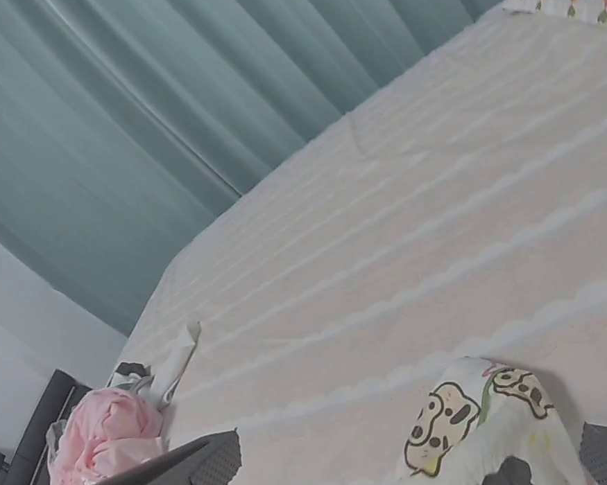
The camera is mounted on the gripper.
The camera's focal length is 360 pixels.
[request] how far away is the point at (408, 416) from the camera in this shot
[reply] 21.0 centimeters from the camera.
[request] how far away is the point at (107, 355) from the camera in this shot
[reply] 245.0 centimeters from the camera.
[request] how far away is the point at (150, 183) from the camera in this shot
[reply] 168.6 centimeters from the camera.
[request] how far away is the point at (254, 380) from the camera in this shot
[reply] 39.4 centimeters from the camera.
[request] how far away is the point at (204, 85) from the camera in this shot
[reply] 135.2 centimeters from the camera.
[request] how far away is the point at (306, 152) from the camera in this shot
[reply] 104.0 centimeters from the camera.
